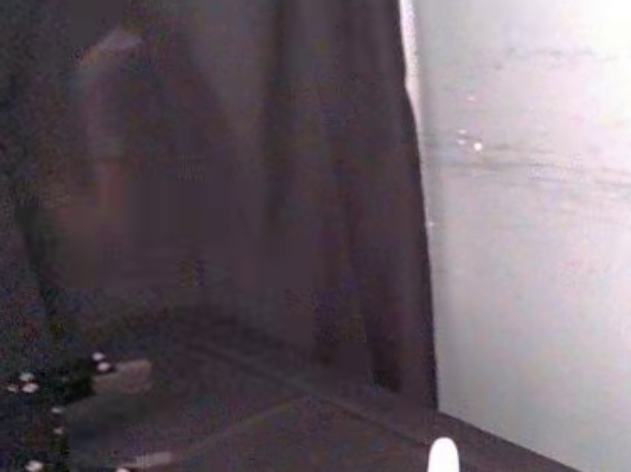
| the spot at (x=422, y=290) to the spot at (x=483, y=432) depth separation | 408 millimetres |
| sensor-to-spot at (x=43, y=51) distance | 720 millimetres |
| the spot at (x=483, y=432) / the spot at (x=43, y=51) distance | 575 millimetres |
